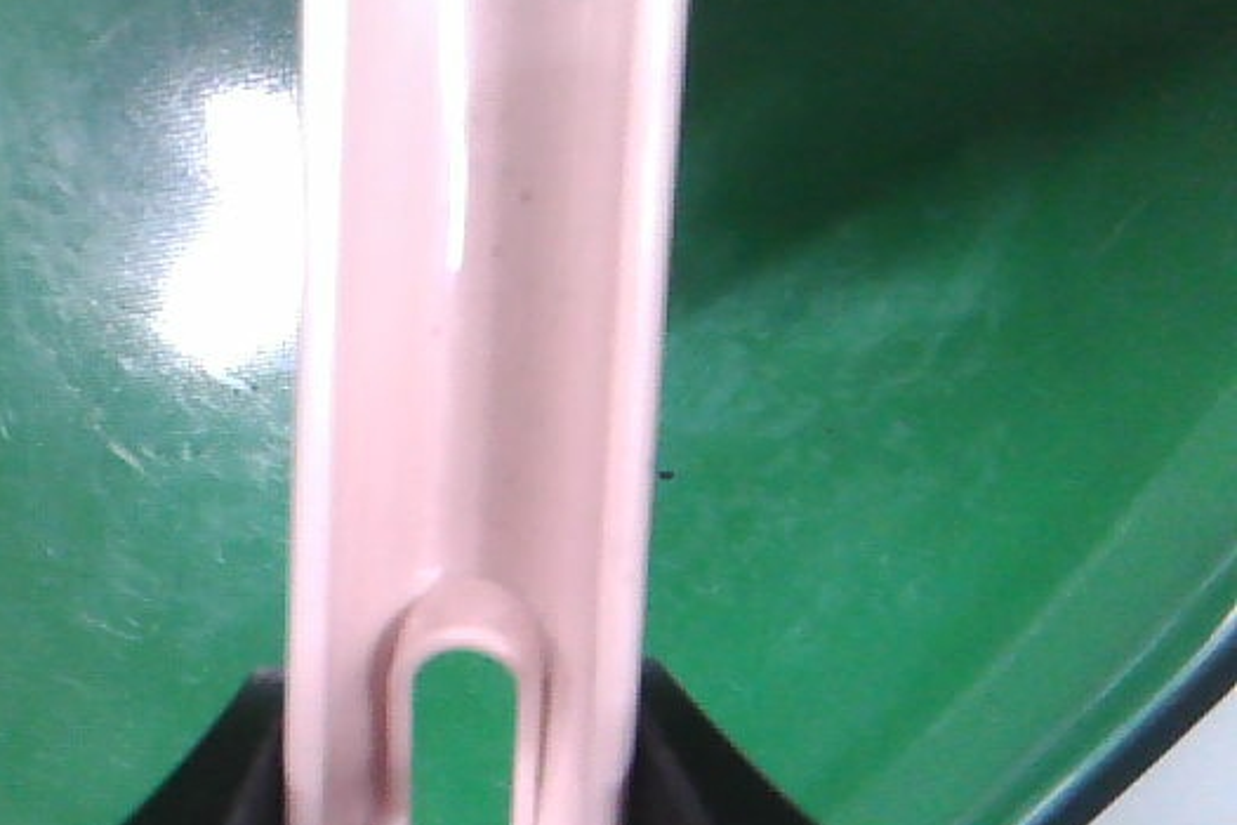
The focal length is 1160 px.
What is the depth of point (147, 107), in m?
0.18
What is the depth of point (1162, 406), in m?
0.19
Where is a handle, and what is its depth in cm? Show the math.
Location: (484, 364)
Opposite edges: (293, 497), (648, 505)
Size in the image = √((648 - 293)² + (505 - 497)²) = 355 px
Real size ≈ 3.3 cm
Depth = focal length · real size / size in the image = 1160 · 3.3 / 355 = 10.8 cm
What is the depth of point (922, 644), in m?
0.22
